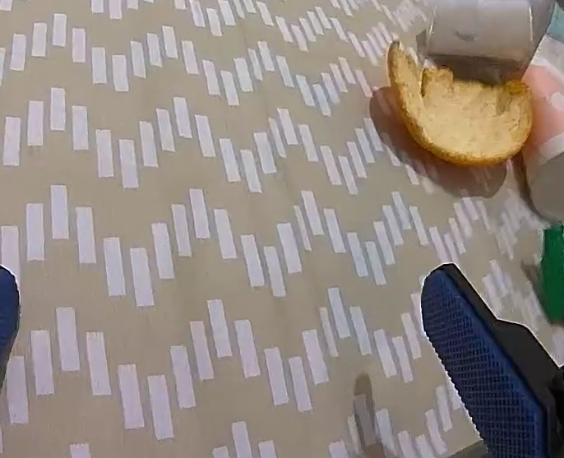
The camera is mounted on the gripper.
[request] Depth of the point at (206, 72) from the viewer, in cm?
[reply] 17.7
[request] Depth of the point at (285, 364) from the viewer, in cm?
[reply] 14.2
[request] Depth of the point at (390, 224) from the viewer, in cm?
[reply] 18.7
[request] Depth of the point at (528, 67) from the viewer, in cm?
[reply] 24.6
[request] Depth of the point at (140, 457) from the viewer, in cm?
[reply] 11.2
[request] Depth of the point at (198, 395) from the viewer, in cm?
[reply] 12.6
